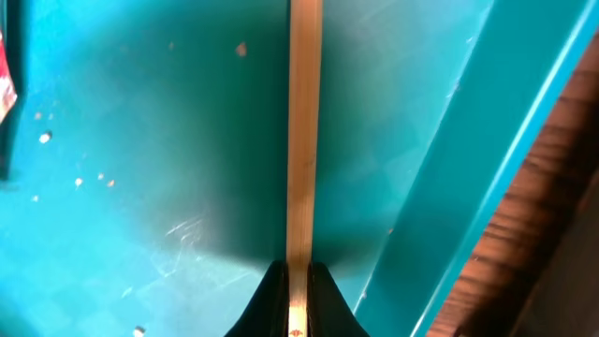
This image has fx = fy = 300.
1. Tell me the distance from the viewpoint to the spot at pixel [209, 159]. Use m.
0.085 metres
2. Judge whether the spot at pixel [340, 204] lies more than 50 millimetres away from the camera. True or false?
true
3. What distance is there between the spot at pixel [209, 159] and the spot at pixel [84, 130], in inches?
1.3 inches
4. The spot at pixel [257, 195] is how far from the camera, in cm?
8.9 centimetres
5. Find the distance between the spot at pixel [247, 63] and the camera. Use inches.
3.0 inches
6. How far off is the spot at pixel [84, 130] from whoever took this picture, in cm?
8.1 centimetres
